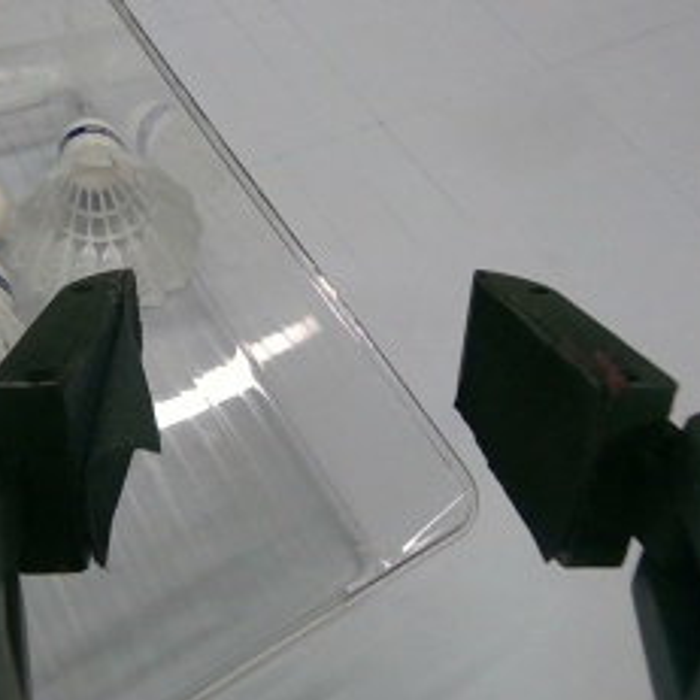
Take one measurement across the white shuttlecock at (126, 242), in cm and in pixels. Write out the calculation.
Actual size ≈ 6.1 cm
Opposite edges: (39, 189), (186, 278)
Size in the image = √((186 - 39)² + (278 - 189)²) = 172 px
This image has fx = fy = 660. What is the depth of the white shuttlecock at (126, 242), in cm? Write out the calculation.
Distance = focal length × actual size / size in the image = 660 × 6.1 / 172 = 23.4 cm
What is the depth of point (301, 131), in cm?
30.9
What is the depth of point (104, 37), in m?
0.32
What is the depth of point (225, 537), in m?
0.21
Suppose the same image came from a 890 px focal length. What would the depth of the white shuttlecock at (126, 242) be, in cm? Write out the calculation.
Distance = focal length × actual size / size in the image = 890 × 6.1 / 172 = 31.6 cm
